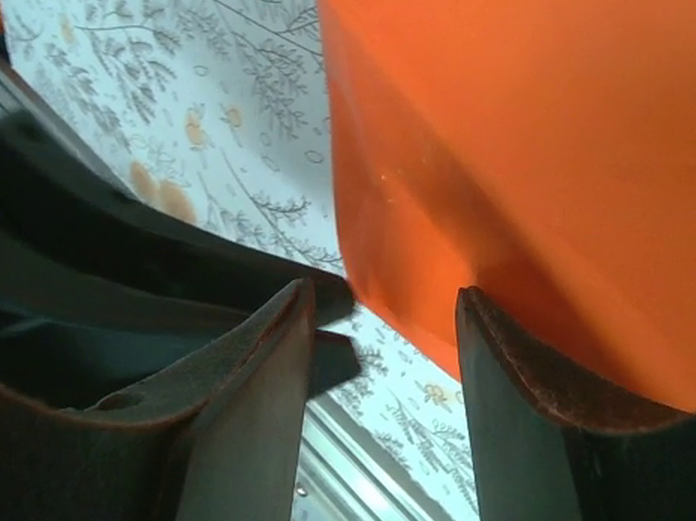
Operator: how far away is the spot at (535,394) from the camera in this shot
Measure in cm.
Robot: around 7.8 centimeters
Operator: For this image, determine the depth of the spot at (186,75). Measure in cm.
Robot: around 28.8 centimeters
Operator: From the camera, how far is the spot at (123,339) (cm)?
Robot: around 15.4 centimeters
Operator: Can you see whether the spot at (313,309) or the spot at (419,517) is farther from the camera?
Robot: the spot at (419,517)
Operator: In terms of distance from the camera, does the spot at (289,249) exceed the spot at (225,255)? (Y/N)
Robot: Y
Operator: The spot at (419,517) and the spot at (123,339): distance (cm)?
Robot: around 20.0 centimeters
